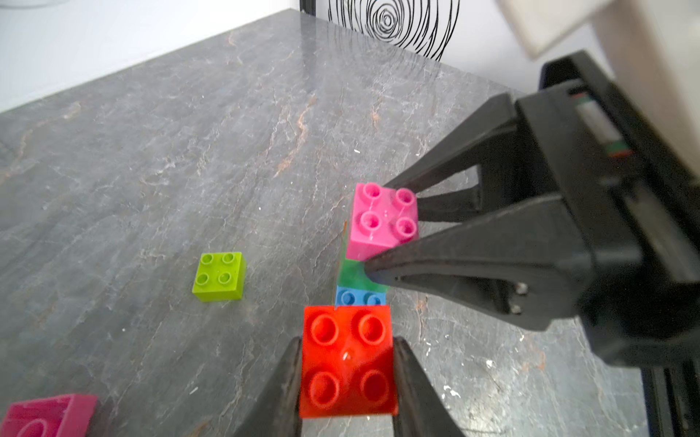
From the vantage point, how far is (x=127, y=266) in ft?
0.687

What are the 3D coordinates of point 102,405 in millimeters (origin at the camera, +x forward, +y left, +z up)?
(158, 158, -112)

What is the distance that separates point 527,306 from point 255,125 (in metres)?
0.343

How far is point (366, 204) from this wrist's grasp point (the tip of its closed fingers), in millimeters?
62

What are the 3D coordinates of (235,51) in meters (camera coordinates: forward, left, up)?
(0.446, 0.205, 0.288)

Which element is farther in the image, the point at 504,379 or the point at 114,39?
the point at 114,39

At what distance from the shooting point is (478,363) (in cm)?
19.4

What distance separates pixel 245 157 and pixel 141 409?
23.2cm

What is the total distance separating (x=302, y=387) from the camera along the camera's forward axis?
80 mm

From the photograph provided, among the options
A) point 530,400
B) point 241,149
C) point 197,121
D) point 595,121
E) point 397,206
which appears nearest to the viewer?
point 595,121

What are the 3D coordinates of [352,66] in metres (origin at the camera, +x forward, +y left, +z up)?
(0.458, -0.009, 0.268)

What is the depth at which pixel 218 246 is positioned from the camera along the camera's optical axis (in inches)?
8.99

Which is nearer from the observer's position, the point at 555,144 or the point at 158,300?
the point at 555,144

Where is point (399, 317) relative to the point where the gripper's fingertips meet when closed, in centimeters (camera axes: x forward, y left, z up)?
(11.3, -4.4, -2.7)

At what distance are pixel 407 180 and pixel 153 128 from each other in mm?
346

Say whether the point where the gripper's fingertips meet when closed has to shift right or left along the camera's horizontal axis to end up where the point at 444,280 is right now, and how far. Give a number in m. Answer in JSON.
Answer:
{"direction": "right", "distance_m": 0.046}

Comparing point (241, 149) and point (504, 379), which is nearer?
point (504, 379)

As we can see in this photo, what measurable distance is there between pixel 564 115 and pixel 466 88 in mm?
440

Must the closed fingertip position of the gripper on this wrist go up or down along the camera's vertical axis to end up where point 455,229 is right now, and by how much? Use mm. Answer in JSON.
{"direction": "up", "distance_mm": 47}

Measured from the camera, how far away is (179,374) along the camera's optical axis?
0.171 metres

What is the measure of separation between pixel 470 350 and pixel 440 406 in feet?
0.543

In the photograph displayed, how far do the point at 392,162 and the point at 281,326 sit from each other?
8.83 inches

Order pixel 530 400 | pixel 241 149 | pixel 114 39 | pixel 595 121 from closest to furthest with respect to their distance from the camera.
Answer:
pixel 595 121 → pixel 530 400 → pixel 241 149 → pixel 114 39

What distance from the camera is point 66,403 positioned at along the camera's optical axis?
14.2cm

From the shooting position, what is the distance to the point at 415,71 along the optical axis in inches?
18.50

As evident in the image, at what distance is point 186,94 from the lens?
0.357 m

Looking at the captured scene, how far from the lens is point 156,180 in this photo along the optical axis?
264 mm
